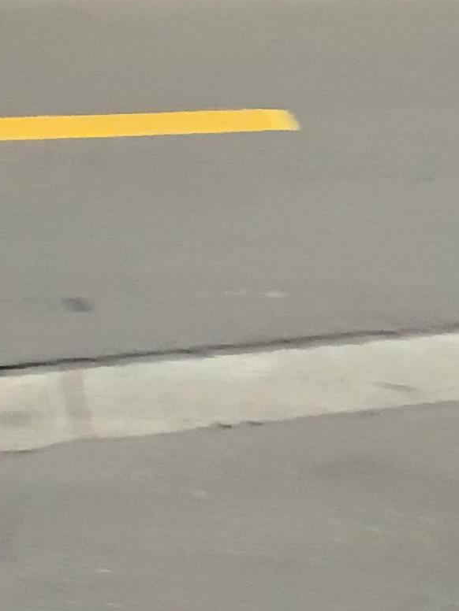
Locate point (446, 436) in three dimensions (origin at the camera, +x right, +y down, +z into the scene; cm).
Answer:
(40, 24, 232)

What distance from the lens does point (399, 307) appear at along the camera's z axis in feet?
9.39

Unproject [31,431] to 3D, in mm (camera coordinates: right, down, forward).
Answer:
(-349, 222, 2281)

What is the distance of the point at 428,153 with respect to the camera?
360cm

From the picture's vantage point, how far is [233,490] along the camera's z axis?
7.07ft

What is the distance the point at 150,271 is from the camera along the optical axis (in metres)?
2.97

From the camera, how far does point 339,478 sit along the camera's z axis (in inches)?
86.4

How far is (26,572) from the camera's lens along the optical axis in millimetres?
1955

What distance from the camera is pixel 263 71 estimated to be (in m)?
4.04

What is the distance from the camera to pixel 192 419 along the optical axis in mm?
2340

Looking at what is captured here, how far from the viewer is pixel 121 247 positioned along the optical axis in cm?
306
